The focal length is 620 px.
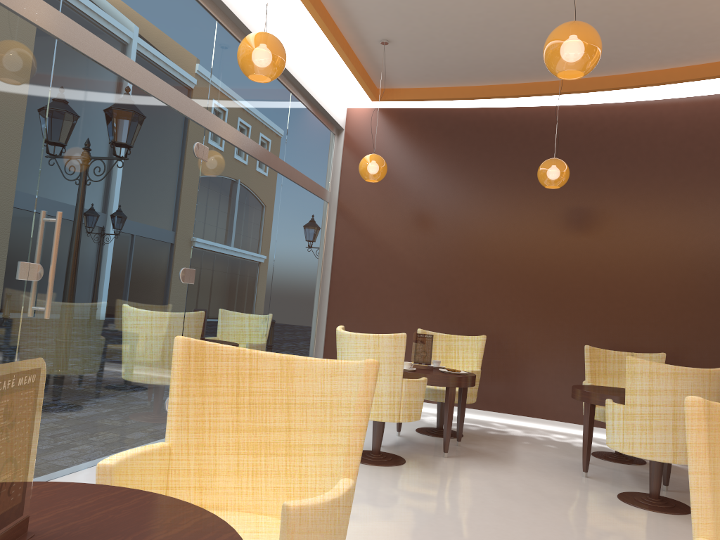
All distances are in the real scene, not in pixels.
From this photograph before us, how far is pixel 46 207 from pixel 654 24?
209 inches

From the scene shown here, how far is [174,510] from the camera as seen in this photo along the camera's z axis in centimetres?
138

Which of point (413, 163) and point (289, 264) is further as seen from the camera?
point (413, 163)

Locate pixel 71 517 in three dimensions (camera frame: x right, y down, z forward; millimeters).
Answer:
(-595, 511, 1286)

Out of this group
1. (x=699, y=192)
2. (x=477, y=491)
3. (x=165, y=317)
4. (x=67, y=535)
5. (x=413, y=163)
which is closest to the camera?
(x=67, y=535)

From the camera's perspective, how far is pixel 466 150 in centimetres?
778

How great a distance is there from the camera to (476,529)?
3487 millimetres

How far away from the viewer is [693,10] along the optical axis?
5396 millimetres

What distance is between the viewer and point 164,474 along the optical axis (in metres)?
1.97

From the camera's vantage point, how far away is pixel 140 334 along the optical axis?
4382 mm

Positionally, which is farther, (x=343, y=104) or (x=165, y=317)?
(x=343, y=104)

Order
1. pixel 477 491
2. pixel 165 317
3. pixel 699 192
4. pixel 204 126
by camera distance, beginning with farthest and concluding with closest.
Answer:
pixel 699 192
pixel 204 126
pixel 165 317
pixel 477 491

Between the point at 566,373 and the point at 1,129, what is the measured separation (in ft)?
19.9

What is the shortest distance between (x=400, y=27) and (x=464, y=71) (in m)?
1.26

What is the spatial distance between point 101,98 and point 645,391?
3955 millimetres

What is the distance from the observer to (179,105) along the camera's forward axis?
15.2ft

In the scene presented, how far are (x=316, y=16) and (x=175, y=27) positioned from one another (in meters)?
1.74

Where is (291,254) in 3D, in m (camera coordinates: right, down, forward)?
(-0.77, -0.17, 6.99)

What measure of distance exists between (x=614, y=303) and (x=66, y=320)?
565 cm

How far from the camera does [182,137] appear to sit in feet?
15.5

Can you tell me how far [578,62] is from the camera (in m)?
3.21

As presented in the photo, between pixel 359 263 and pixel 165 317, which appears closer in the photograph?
pixel 165 317

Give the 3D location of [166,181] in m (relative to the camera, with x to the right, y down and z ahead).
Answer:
(-1.41, -0.65, 4.56)
